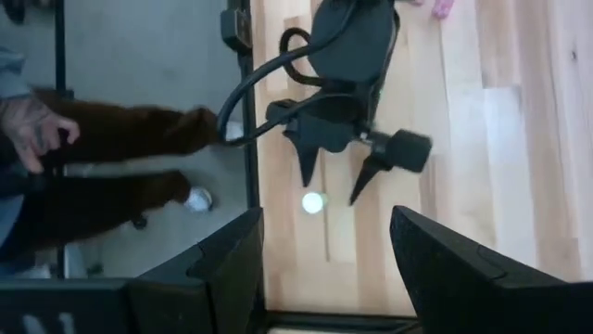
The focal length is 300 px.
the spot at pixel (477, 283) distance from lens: 61 mm
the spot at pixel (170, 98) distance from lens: 1414 mm
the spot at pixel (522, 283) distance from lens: 57 mm
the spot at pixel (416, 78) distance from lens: 410 mm
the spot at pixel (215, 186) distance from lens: 1350 mm
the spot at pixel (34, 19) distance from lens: 1678 mm
